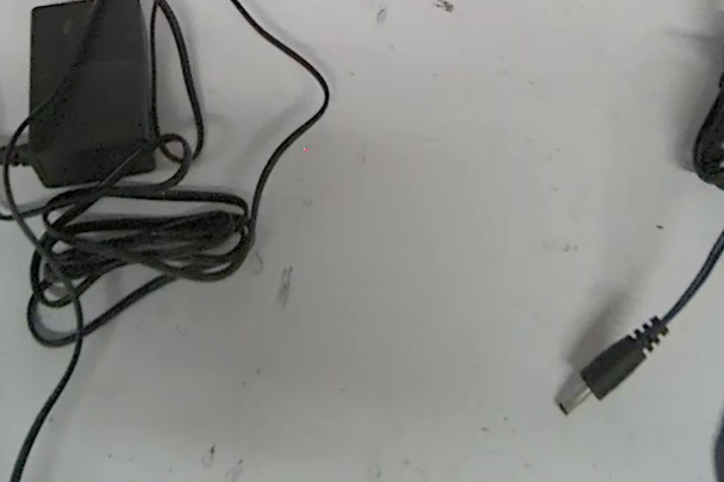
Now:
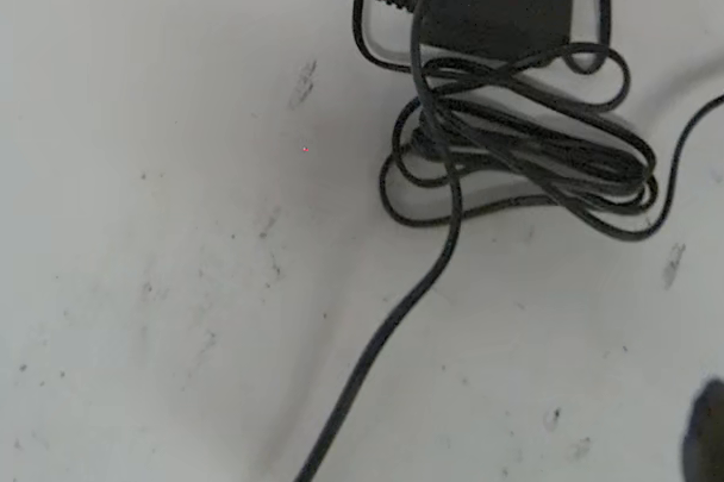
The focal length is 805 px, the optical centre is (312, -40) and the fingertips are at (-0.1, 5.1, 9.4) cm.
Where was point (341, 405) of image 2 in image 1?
out of view
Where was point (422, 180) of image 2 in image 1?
[56, 302]
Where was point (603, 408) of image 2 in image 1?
[247, 429]
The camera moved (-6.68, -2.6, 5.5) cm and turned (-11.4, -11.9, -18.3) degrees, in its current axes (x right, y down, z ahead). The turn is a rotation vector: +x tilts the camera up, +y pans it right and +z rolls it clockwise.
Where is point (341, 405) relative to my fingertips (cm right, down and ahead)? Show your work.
Match in image 1: out of view, so can't triangulate
Estimated depth ≈ 18.1 cm
Right of the camera ≈ 0.6 cm
Down from the camera ≈ 9.4 cm
Offset = (right, down, depth) − fingertips = (0.6, 9.4, 18.1) − (-0.1, 5.1, 9.4) = (0.7, 4.3, 8.7) cm
Would the fingertips close on that exact spot? no
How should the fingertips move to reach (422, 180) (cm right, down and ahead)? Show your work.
Match in image 1: (56, 302)
Lens distortion: small
With the camera's turn undone = (56, 302) rotated by (11.4, 11.9, 18.3) degrees = (177, 54)
Disparity in x = 177 − 422 = -245 px
Pixels from centre = 177 − 312 = -135 px
Depth = (focal length × move right − pixels from centre × move ahead) / disparity = (805 × (-6.68) − (-135) × 5.5) / (-245) = (-5377.4 − (-742.5)) / (-245) = -4634.9 / (-245) = 18.9 cm
Right of the camera ≈ 2.6 cm
Down from the camera ≈ 4.8 cm
Offset = (right, down, depth) − fingertips = (2.6, 4.8, 18.9) − (-0.1, 5.1, 9.4) = (2.7, -0.3, 9.5) cm
Would the fingertips close on that exact spot? no
